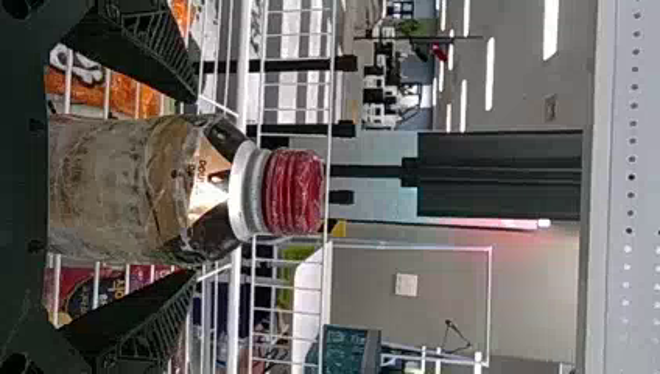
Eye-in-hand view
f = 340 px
Q1. What's the distance from my viewpoint to the red-capped bottle at pixel [156, 187] in centimetres? Return JSON.
A1. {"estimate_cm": 12}

Q2. Out of the point at [369, 200] and the point at [150, 234], which is closer in? Return JSON.
A2. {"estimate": "point at [150, 234]"}

Q3. How far do you reckon the point at [603, 328] is from the red-capped bottle at pixel [156, 187] in centimetres? Return JSON.
A3. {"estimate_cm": 38}

Q4. Identify whichever of the point at [223, 186] and the point at [338, 320] lies farther from the camera. Return JSON.
A4. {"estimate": "point at [338, 320]"}

Q5. Work out how far the point at [414, 281] is from the camera's viewpoint. [centimetres] Return JSON.
A5. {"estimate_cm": 194}

